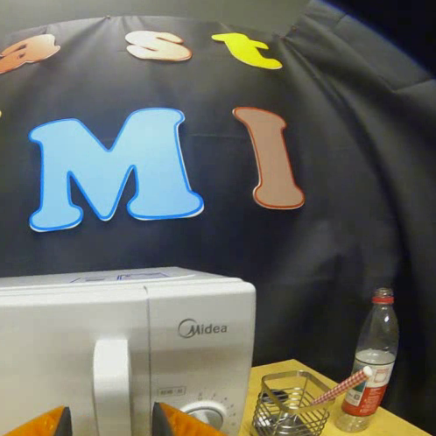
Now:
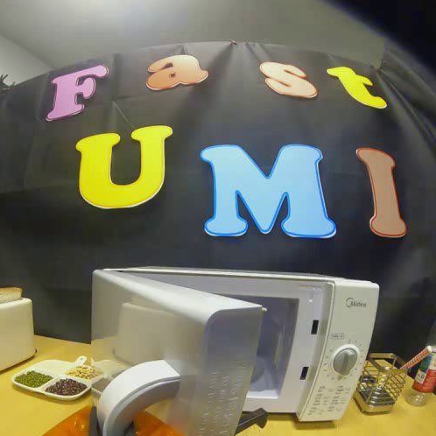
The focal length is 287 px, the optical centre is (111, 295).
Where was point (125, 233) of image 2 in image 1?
out of view
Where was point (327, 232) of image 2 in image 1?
[192, 209]
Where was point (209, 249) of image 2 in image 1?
[40, 249]
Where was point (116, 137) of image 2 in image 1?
out of view
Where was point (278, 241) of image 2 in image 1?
[125, 228]
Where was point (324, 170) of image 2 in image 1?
[186, 134]
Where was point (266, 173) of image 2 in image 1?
[108, 146]
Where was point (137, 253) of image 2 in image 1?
out of view
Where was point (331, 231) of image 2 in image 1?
[197, 208]
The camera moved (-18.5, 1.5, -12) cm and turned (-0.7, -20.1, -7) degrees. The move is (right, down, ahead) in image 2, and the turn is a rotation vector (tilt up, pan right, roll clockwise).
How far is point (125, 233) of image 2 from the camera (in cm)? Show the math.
Same point in image 1: out of view, so can't triangulate
Estimated depth ~ 76.9 cm
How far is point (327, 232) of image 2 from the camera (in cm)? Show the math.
Same point in image 1: (192, 209)
Lens distortion: too large to triangulate
Estimated depth ~ 53.6 cm
